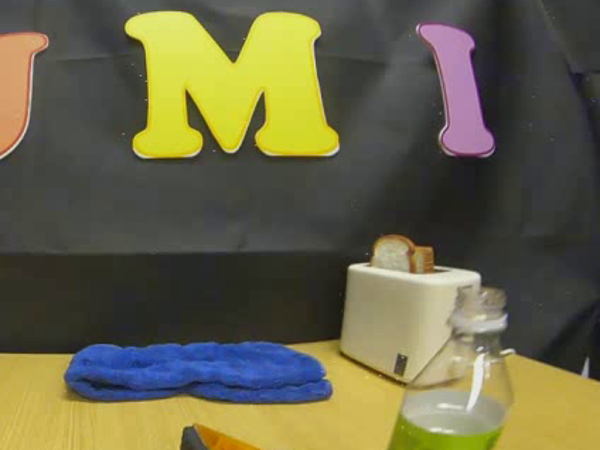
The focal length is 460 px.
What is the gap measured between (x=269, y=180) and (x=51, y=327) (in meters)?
0.433

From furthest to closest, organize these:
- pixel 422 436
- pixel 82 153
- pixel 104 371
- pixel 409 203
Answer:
pixel 409 203 → pixel 82 153 → pixel 104 371 → pixel 422 436

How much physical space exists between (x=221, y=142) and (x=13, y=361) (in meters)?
0.502

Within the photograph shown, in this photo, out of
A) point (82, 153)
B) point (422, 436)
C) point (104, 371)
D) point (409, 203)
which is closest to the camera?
point (422, 436)

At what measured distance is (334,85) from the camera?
77.7 cm

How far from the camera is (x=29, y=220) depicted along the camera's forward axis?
591mm

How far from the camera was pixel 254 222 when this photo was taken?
707 mm

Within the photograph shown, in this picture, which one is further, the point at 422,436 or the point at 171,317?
the point at 171,317

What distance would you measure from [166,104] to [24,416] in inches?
22.12

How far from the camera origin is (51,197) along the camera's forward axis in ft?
1.995

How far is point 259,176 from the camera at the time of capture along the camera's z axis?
71.9 centimetres

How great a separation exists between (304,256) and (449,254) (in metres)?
0.296

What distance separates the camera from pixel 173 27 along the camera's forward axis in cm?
70.9

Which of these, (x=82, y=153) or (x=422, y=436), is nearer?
(x=422, y=436)

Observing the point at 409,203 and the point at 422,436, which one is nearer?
the point at 422,436

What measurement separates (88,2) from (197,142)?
14.54 inches

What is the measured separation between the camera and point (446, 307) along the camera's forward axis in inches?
21.56

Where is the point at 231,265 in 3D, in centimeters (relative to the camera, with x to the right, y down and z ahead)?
(-10.5, 7.0, 68.8)

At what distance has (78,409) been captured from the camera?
416 millimetres

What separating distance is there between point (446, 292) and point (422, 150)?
1.158 ft

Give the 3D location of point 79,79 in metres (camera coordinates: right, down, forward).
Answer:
(-0.339, -0.283, 0.653)

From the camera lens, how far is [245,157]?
71.5 cm

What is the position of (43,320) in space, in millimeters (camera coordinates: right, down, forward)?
(-380, 168, 588)
